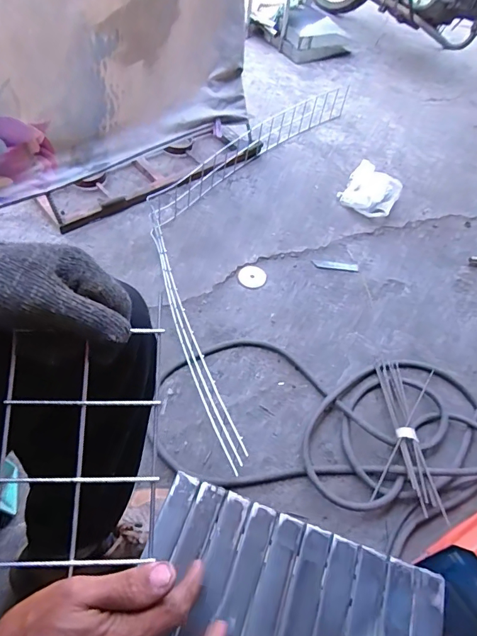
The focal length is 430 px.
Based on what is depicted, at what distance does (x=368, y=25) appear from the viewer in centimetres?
202.2

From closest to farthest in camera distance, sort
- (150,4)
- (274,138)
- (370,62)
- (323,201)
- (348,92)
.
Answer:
1. (150,4)
2. (323,201)
3. (274,138)
4. (348,92)
5. (370,62)

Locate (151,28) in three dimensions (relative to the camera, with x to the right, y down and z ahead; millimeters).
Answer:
(-211, -705, 1039)

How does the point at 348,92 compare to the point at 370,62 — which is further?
the point at 370,62

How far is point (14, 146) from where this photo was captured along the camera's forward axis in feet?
3.02

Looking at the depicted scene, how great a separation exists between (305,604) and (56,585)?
0.652 feet

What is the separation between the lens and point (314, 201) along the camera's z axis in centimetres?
129.9

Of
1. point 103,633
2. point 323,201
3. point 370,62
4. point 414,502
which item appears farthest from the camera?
point 370,62

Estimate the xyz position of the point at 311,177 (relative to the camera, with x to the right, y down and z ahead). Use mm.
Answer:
(231, -443, 1345)

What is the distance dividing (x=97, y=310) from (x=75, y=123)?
85.4 centimetres

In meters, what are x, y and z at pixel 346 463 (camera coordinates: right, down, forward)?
(0.206, 0.279, 0.817)

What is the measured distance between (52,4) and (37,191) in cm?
38.0

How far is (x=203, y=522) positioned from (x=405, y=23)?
85.59 inches

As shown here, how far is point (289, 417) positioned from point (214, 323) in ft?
0.89

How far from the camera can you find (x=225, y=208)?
1218mm

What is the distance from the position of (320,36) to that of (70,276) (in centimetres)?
191.0

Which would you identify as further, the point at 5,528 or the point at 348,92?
the point at 348,92

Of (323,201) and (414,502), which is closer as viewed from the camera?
(414,502)

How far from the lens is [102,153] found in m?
1.08

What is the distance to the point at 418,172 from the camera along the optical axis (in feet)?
4.71

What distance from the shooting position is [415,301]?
106.9 centimetres

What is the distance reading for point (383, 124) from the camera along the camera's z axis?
1.57m

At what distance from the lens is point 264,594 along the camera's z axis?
1.165ft
